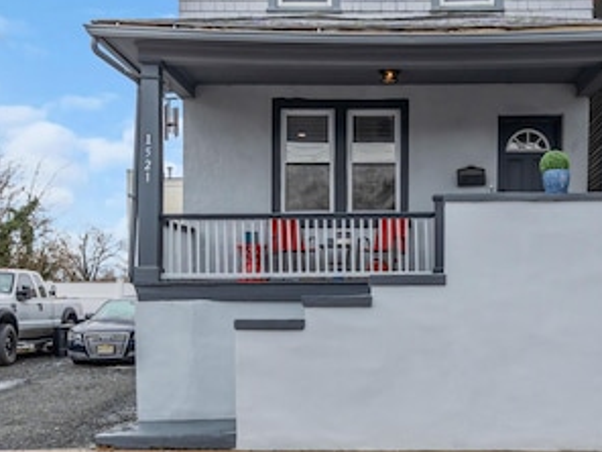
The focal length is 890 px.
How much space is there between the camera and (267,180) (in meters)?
12.6

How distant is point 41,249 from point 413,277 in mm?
36523

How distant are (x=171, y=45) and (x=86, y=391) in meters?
6.32

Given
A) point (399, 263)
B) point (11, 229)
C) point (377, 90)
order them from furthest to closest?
point (11, 229)
point (377, 90)
point (399, 263)

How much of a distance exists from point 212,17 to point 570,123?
534cm

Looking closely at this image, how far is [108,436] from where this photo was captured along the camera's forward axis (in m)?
10.1

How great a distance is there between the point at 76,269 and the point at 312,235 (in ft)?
127

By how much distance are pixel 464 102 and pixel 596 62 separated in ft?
7.46

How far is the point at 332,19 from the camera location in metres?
12.4

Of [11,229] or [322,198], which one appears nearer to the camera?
[322,198]

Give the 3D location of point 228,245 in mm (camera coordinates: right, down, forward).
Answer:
(-880, 227, 11212)

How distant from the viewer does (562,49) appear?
1043 centimetres

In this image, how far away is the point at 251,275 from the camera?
10.6 m

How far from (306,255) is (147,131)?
7.81ft

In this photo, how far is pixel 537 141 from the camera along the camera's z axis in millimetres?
12353

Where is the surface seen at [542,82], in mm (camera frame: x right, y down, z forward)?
(3397, -2020, 12189)

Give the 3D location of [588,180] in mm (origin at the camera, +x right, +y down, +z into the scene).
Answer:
(4479, -709, 13489)

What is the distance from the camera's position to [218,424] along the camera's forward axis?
34.0 ft

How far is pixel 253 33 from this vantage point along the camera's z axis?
10382 millimetres

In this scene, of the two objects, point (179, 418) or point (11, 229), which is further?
point (11, 229)

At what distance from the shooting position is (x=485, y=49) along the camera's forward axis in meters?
10.6

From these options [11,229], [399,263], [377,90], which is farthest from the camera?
[11,229]
